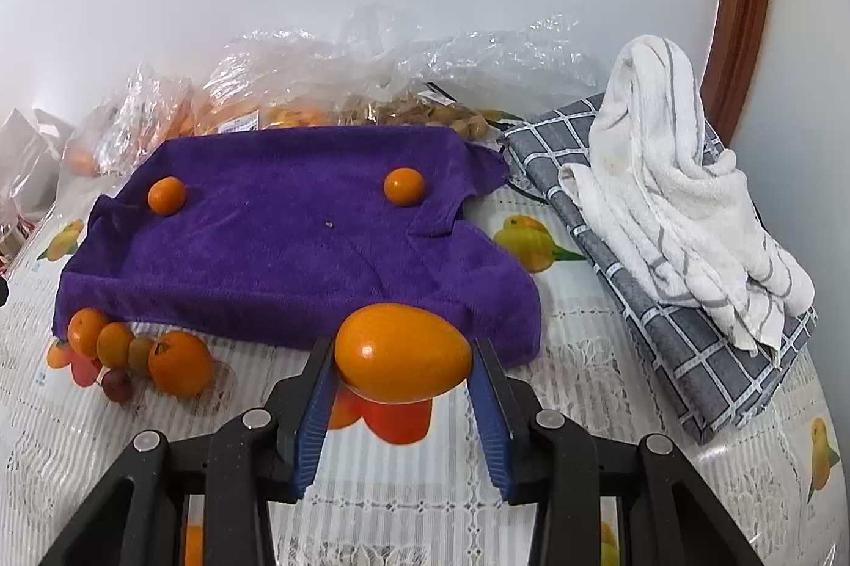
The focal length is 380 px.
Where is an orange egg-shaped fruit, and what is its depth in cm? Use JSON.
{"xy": [393, 353], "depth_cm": 10.2}
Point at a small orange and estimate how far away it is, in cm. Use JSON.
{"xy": [403, 185], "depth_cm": 29.8}
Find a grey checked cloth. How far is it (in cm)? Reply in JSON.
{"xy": [712, 384], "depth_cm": 16.1}
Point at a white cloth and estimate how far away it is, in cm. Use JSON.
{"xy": [678, 221], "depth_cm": 20.7}
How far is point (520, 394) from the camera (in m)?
0.086
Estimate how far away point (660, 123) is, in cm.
22.3
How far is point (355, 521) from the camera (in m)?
0.155
